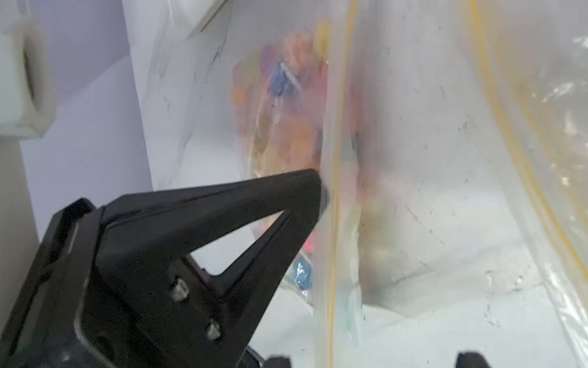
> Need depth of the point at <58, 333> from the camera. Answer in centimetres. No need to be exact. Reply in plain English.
Estimated at 13 cm.
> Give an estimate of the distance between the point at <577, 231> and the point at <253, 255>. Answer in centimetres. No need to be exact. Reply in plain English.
My estimate is 13 cm.
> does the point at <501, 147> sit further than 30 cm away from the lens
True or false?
False.
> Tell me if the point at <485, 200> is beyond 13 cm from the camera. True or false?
True.
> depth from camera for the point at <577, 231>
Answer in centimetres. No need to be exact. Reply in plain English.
14 cm from the camera.
